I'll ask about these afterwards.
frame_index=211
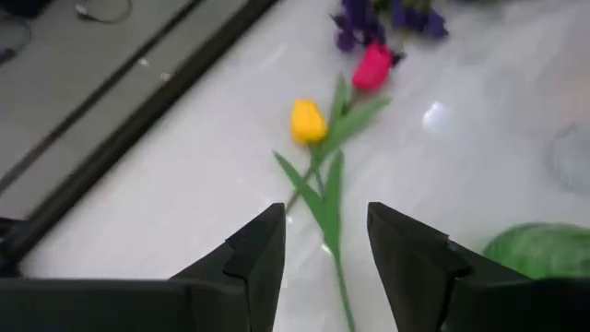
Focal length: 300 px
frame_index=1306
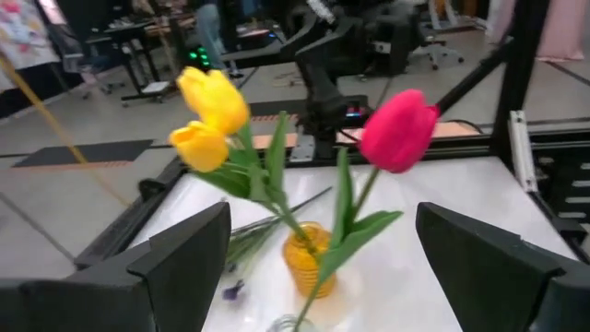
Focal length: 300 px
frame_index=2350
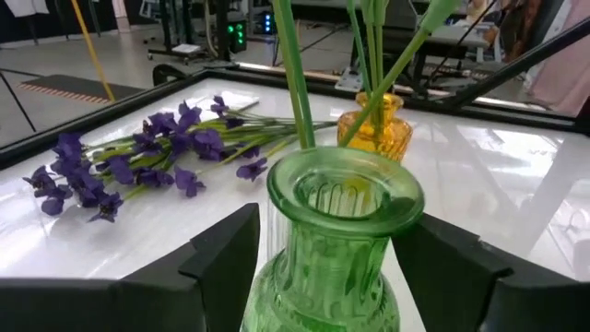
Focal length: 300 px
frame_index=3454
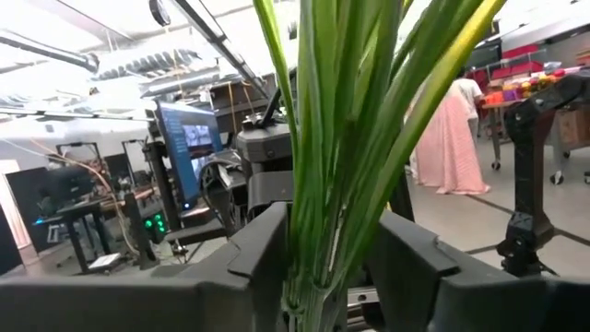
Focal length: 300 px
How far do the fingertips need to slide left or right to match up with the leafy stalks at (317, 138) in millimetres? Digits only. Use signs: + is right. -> -4
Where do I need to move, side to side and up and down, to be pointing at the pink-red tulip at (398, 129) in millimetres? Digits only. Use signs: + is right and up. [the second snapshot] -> [41, 23]
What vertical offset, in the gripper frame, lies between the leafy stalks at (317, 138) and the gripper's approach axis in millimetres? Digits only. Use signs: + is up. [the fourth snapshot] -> 34
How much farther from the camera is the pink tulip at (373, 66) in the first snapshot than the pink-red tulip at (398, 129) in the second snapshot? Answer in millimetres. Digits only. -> 137
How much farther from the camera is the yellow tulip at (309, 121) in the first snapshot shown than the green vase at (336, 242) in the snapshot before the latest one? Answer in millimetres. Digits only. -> 202
